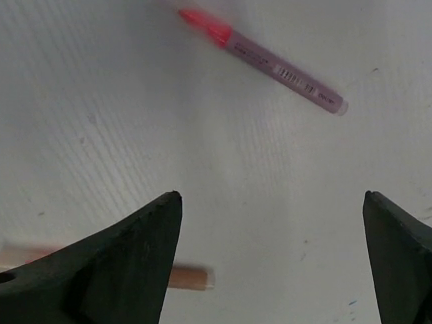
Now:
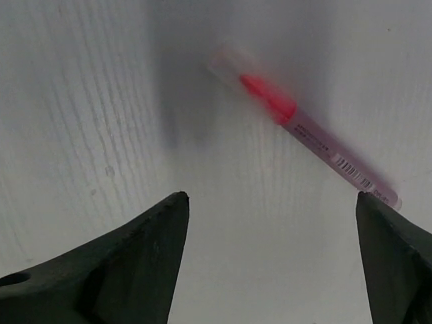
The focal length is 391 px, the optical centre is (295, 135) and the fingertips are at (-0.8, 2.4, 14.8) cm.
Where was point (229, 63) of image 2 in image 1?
[167, 1]
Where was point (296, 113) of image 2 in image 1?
[232, 35]
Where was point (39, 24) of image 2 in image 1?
out of view
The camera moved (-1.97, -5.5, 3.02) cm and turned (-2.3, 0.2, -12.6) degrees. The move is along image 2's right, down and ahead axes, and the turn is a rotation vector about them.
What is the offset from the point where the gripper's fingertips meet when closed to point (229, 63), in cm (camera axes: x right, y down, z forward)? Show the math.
In image 1: (167, 1)
Lens distortion: small
Corrected for the turn = (167, 1) rotated by (2.3, -0.2, 12.6) degrees = (198, -42)
Disparity in y = -42 − 63 = -105 px
Pixels from centre = -42 − 135 = -177 px
Depth = (focal length × move down − pixels from centre × move ahead) / disparity = (391 × (-5.5) − (-177) × 3.02) / (-105) = (-2150.5 − (-534.54)) / (-105) = -1615.96 / (-105) = 15.4 cm
Right of the camera = (x − centre x) × depth / focal length = (229 − 295) × 15.4 / 391 = -2.6 cm
Down from the camera = (y − centre y) × depth / focal length = (63 − 135) × 15.4 / 391 = -2.8 cm
From the fingertips = (right, down, depth) − fingertips = (-2.6, -2.8, 15.4) − (-0.8, 2.4, 14.8) = (-1.8, -5.2, 0.6) cm
Would closing now pinch that exact spot? no
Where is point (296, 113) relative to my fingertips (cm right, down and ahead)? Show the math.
In image 1: (232, 35)
Lens distortion: small
Corrected for the turn = (232, 35) rotated by (2.3, -0.2, 12.6) degrees = (255, 6)
Disparity in y = 6 − 113 = -107 px
Pixels from centre = 6 − 135 = -129 px
Depth = (focal length × move down − pixels from centre × move ahead) / disparity = (391 × (-5.5) − (-129) × 3.02) / (-107) = (-2150.5 − (-389.58)) / (-107) = -1760.92 / (-107) = 16.5 cm
Right of the camera = (x − centre x) × depth / focal length = (296 − 295) × 16.5 / 391 = 0.0 cm
Down from the camera = (y − centre y) × depth / focal length = (113 − 135) × 16.5 / 391 = -0.9 cm
From the fingertips = (right, down, depth) − fingertips = (0.0, -0.9, 16.5) − (-0.8, 2.4, 14.8) = (0.8, -3.3, 1.7) cm
Would closing now pinch that exact spot? no
